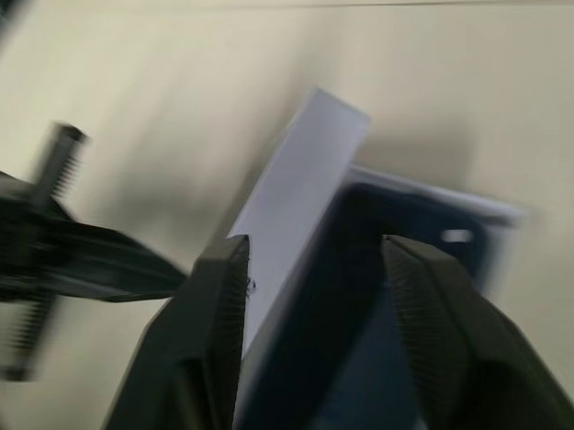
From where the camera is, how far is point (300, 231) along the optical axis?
0.14m

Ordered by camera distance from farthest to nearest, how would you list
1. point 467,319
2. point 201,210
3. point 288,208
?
point 201,210
point 288,208
point 467,319

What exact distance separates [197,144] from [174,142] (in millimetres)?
28

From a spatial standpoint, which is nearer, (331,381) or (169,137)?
(331,381)

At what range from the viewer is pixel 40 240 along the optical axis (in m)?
0.15

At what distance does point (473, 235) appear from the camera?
0.17 m

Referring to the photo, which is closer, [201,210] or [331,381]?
[331,381]

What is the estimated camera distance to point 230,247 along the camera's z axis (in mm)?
89

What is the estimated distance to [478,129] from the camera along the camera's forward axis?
191mm

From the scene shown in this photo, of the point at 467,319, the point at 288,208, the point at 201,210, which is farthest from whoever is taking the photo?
the point at 201,210

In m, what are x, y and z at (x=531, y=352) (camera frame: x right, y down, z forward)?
(0.043, 0.024, 0.063)

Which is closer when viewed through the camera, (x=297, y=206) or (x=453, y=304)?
(x=453, y=304)

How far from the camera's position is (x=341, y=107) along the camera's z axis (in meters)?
0.14

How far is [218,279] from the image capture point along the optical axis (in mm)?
71

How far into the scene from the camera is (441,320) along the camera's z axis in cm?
6.7

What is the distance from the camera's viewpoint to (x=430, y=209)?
17.6cm

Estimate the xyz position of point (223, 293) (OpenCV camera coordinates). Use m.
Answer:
(-0.012, 0.015, 0.069)

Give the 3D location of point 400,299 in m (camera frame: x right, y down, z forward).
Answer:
(0.028, 0.021, 0.089)

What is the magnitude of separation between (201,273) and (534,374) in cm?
6.3

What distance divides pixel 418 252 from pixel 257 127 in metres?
0.20

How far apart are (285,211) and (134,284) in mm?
70

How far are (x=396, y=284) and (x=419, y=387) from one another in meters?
0.03

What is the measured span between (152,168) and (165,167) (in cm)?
1.4
